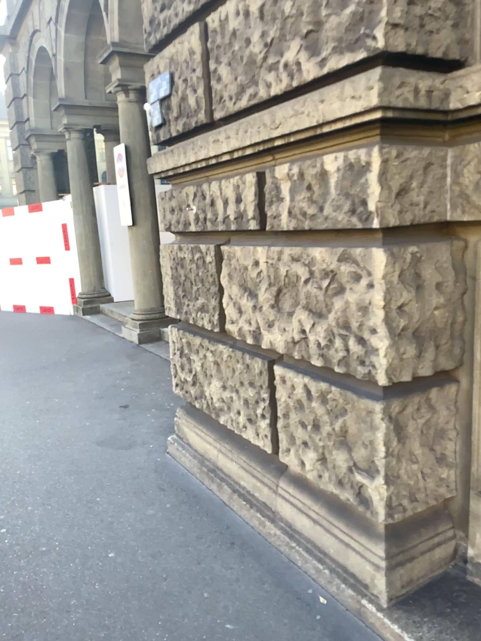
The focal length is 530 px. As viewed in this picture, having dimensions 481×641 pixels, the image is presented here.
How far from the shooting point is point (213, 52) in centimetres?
241

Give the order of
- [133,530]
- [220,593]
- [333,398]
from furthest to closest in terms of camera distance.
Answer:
[133,530]
[220,593]
[333,398]

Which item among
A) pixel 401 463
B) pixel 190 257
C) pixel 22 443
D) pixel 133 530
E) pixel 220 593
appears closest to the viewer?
pixel 401 463

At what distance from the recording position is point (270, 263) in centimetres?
221

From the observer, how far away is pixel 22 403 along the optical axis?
15.5 feet

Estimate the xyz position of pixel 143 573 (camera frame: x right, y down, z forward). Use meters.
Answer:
(-0.42, 1.12, 2.26)

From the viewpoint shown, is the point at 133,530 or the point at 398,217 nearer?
the point at 398,217

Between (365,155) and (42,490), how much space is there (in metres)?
2.60

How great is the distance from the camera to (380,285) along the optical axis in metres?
1.71

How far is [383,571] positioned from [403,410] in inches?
23.0

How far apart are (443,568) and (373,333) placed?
0.96 meters

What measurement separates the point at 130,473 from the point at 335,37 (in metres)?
2.58

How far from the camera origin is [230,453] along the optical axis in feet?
9.25

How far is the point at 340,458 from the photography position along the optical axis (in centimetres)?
197

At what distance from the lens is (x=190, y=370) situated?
311 centimetres

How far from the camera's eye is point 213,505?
2740 millimetres

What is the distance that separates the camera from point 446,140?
69.6 inches

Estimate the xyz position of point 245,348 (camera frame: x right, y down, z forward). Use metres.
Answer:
(0.03, 0.16, 2.50)

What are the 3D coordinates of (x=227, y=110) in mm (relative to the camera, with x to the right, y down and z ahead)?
(-51, -909, 2354)

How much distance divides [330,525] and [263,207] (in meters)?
1.32

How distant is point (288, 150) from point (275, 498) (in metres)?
1.54

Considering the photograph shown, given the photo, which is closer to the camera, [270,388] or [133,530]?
[270,388]

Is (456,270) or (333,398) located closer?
(456,270)
